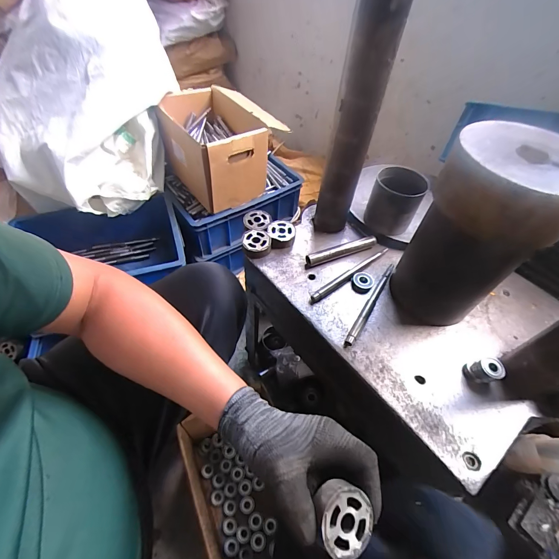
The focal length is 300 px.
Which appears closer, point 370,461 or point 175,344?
point 370,461

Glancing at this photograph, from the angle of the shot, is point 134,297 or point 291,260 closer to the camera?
point 134,297

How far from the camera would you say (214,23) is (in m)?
1.117

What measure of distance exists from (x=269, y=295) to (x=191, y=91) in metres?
0.652

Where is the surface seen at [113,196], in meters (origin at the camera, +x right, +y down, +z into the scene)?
(-0.390, -0.196, 0.709)

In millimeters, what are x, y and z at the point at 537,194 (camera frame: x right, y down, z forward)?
(234, -77, 274)

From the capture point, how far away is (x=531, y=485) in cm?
42.1

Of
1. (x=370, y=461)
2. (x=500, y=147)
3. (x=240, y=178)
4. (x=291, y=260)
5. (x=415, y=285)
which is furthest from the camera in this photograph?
(x=240, y=178)

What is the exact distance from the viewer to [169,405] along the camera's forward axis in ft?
1.481

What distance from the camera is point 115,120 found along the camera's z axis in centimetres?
113.3

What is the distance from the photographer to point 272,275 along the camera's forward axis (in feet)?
1.687

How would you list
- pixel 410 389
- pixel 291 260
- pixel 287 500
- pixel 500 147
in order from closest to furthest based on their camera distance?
pixel 287 500, pixel 500 147, pixel 410 389, pixel 291 260

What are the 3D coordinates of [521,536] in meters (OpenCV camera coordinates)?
(0.312, 0.331, 0.389)

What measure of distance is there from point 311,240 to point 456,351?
11.73 inches

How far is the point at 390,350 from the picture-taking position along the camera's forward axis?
43.8 centimetres

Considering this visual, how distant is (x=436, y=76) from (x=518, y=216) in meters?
0.844

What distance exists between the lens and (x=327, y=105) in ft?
3.832

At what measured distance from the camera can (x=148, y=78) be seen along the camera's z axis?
101.2cm

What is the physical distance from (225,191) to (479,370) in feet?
2.150

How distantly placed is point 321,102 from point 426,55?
41.0 centimetres

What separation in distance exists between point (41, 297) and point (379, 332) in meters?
0.417

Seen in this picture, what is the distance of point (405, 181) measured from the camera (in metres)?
0.555

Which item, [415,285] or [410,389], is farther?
[415,285]
